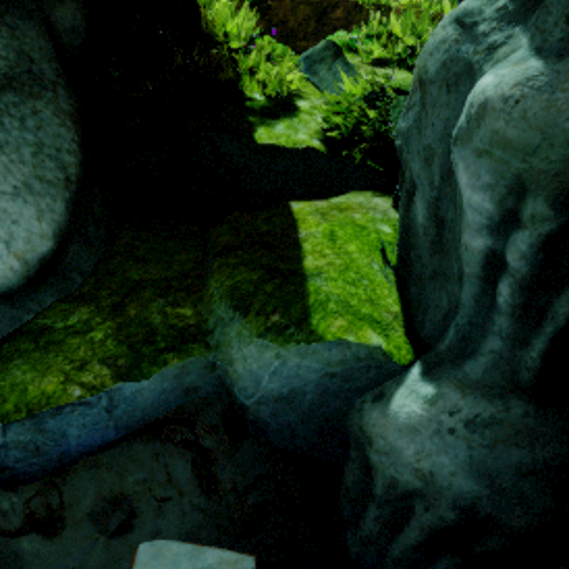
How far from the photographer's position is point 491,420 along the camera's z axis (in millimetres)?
3761

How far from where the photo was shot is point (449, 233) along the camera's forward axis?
4312mm

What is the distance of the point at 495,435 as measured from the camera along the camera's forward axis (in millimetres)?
3765

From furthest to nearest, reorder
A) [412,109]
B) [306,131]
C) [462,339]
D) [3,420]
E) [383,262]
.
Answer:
[306,131] > [383,262] > [412,109] > [462,339] > [3,420]

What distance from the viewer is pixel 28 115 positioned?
16.0 feet

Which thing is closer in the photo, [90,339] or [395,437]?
[395,437]

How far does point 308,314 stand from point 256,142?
10.3ft

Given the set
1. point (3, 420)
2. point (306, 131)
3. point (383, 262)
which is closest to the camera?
point (3, 420)

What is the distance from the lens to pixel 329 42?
28.0 feet

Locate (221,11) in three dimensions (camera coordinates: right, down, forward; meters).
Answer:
(-0.77, -3.36, 9.37)

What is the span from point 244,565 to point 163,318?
173 cm

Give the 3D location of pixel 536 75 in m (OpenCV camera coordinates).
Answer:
(1.22, -0.97, 3.35)

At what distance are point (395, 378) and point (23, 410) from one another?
2248 millimetres

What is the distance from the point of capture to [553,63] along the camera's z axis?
11.0ft

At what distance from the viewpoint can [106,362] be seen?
4184 mm

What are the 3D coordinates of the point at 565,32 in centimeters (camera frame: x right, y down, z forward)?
(139, -120, 347)

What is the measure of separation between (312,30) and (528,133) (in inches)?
288

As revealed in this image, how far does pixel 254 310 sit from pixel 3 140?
76.6 inches

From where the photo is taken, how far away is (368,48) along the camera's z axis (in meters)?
7.97

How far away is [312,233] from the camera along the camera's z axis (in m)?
5.21

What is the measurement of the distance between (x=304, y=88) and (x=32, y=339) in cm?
495

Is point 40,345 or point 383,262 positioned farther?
point 383,262
